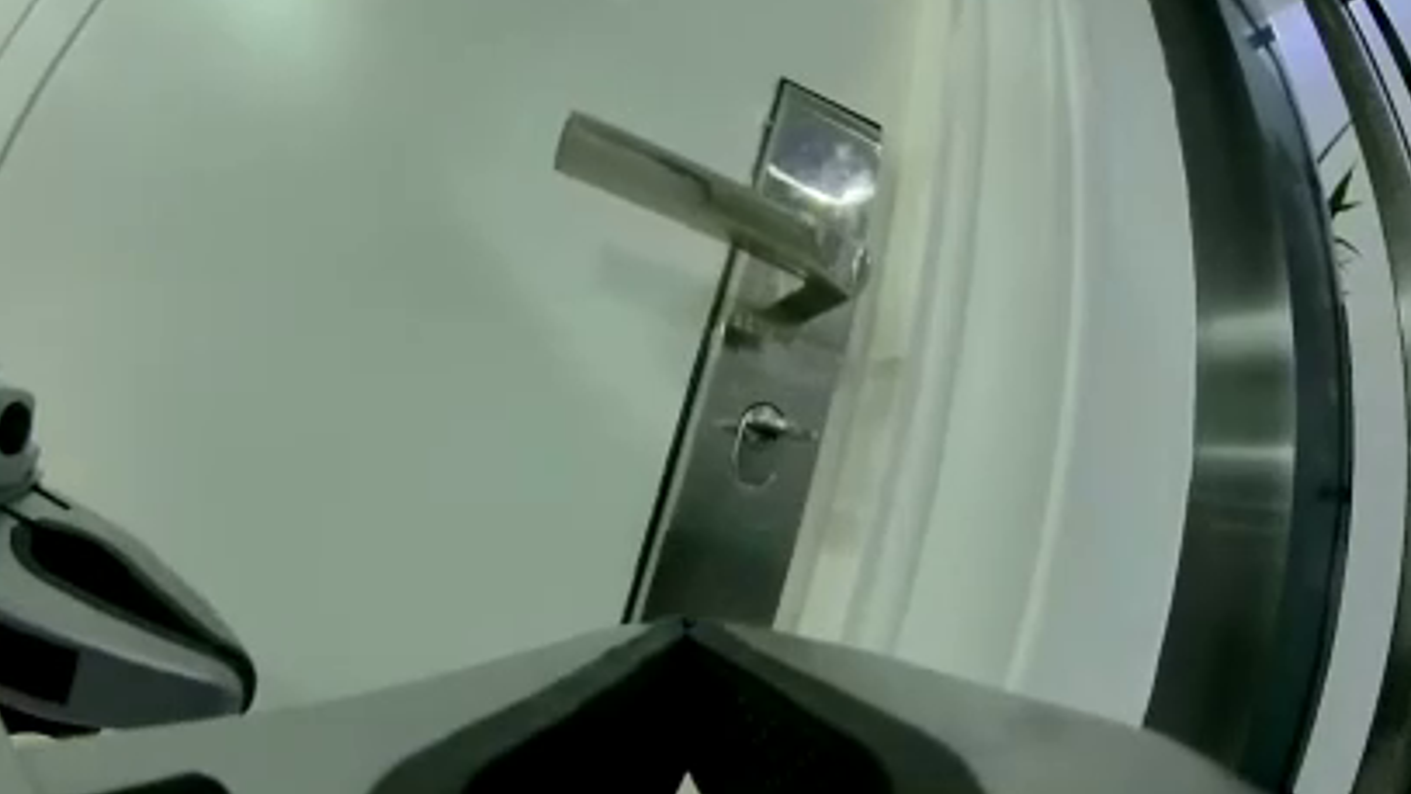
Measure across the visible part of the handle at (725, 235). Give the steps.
Real size ≈ 12.6 cm
Edge pixels: (555, 150), (846, 296)
Size in pixels = √((846 - 555)² + (296 - 150)²) = 326 px
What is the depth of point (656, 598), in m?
0.225
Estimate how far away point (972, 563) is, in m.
0.226
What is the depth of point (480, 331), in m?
0.228
